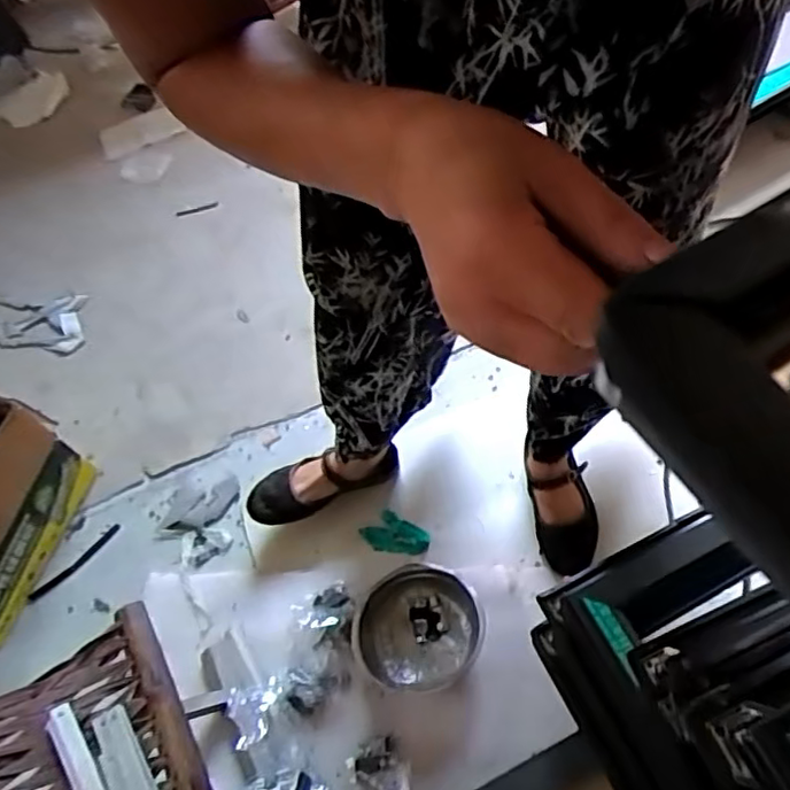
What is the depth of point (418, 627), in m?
1.006
